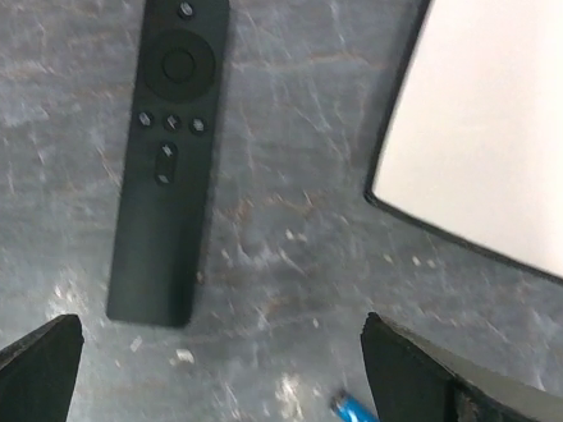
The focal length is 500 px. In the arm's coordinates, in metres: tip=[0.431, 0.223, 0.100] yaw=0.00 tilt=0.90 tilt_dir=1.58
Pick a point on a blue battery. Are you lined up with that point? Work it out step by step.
Blue battery: pixel (347, 407)
Spot straight below the gripper: (220, 307)
Gap right in the picture ≈ 0.058 m
Gap up in the picture ≈ -0.045 m
Picture right, in the arm's axes = (cos(yaw), sin(yaw)) = (cos(0.00), sin(0.00)) = (1.000, 0.000)
Picture up, in the arm's axes = (-sin(yaw), cos(yaw)) = (0.000, 1.000)
Move = gap right * picture right + gap up * picture up = 0.058 * (1.000, 0.000) + (-0.045) * (0.000, 1.000) = (0.058, -0.045) m
Goal = tip + move = (0.431, 0.223) + (0.058, -0.045) = (0.489, 0.178) m
Distance to move = sqrt(0.058^2 + (-0.045)^2) = 0.073 m
Lined up (within 0.02 m)? 0.073 >= 0.02, so no
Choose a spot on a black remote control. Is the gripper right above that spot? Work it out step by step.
Black remote control: pixel (168, 164)
Spot straight below the gripper: (220, 307)
Gap right in the picture ≈ -0.022 m
Gap up in the picture ≈ 0.064 m
Picture right, in the arm's axes = (cos(yaw), sin(yaw)) = (cos(0.00), sin(0.00)) = (1.000, 0.000)
Picture up, in the arm's axes = (-sin(yaw), cos(yaw)) = (0.000, 1.000)
Move = gap right * picture right + gap up * picture up = -0.022 * (1.000, 0.000) + 0.064 * (0.000, 1.000) = (-0.022, 0.064) m
Goal = tip + move = (0.431, 0.223) + (-0.022, 0.064) = (0.409, 0.287) m
Distance to move = sqrt((-0.022)^2 + 0.064^2) = 0.068 m
Lined up (within 0.02 m)? 0.068 >= 0.02, so no
